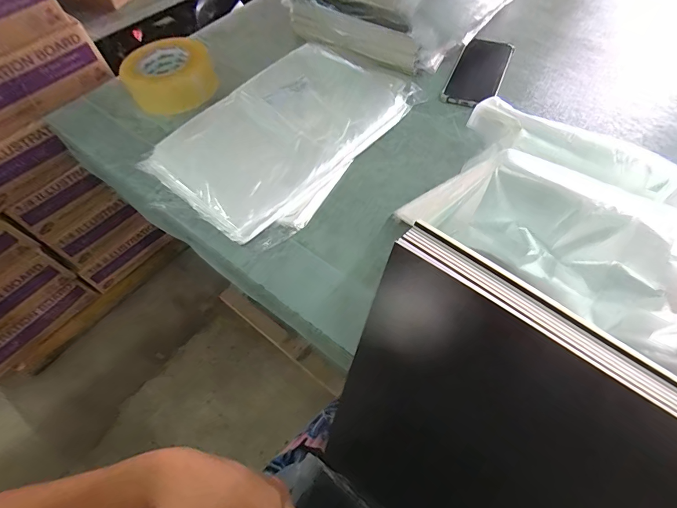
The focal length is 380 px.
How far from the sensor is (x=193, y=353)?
1.354 m

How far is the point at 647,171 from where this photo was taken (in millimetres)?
319

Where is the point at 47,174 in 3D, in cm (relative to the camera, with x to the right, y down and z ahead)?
(-77.5, -21.4, 109.8)

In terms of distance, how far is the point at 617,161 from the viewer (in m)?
0.331

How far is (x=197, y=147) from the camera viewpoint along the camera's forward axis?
1.813ft

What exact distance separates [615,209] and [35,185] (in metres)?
1.305

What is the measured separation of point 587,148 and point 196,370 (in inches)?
51.42

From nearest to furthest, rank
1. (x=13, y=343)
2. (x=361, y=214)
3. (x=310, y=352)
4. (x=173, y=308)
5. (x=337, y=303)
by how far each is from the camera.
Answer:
1. (x=337, y=303)
2. (x=361, y=214)
3. (x=310, y=352)
4. (x=13, y=343)
5. (x=173, y=308)

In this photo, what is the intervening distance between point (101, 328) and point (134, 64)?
43.96 inches

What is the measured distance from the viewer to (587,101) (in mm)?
558

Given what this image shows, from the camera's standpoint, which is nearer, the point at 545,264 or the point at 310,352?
the point at 545,264

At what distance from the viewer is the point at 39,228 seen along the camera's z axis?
3.798ft

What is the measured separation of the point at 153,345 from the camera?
4.564 ft

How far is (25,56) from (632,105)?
52.01 inches

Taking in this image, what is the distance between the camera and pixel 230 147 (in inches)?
20.91

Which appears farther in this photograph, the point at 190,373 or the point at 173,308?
the point at 173,308

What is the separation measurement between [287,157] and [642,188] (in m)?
0.397

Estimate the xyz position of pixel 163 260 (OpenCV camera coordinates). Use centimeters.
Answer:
(-65.3, 2.5, 150.3)

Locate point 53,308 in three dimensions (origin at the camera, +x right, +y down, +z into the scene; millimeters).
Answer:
(-890, 170, 1284)

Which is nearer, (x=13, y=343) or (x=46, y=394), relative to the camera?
(x=13, y=343)

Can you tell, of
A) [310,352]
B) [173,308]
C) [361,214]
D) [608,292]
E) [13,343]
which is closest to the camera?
[608,292]

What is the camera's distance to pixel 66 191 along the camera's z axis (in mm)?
1148

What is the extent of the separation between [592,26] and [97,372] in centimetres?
179.4
